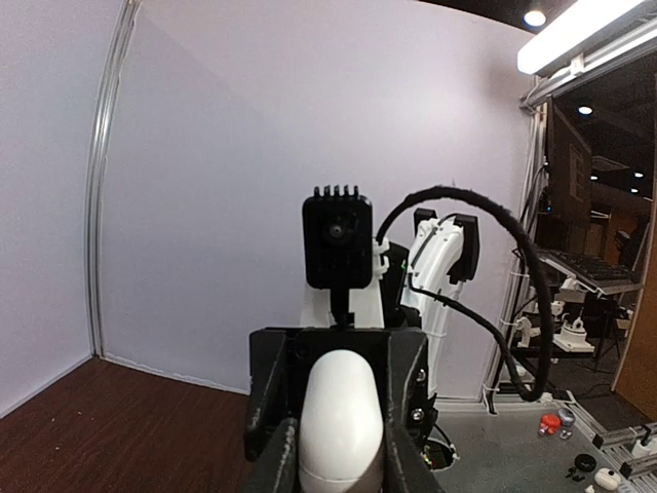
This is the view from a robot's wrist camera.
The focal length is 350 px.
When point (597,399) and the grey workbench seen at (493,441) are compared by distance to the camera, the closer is the grey workbench seen at (493,441).
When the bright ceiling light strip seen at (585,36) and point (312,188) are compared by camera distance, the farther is point (312,188).
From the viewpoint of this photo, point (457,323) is 0.738 meters away.
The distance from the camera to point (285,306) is 0.741 meters.
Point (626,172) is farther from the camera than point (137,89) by 2.773 meters.
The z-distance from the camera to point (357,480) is 0.071 meters.
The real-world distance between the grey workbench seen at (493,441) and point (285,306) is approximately 0.532 meters.
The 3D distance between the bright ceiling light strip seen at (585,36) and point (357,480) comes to 0.590 meters.
